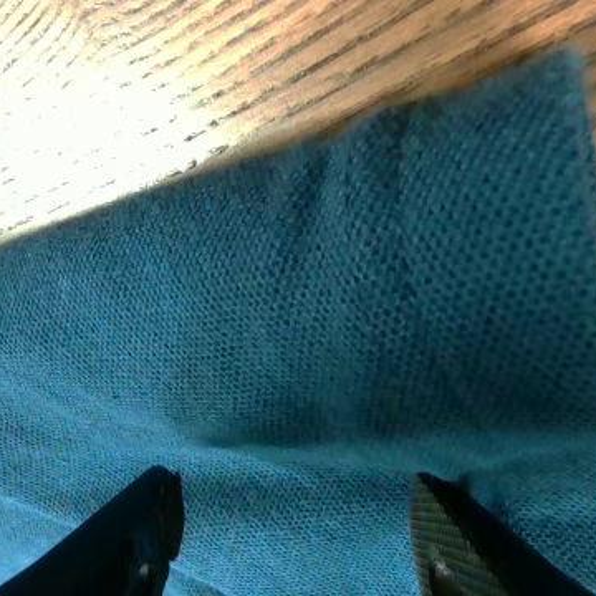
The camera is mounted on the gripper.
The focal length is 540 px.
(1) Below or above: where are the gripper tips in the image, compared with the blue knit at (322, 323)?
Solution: The gripper tips appear below the blue knit at (322, 323) in the image.
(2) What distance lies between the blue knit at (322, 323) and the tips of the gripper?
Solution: That's about 3.3 centimeters.
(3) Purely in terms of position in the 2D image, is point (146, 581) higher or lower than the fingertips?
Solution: In the 2D image, point (146, 581) appears lower than the fingertips.
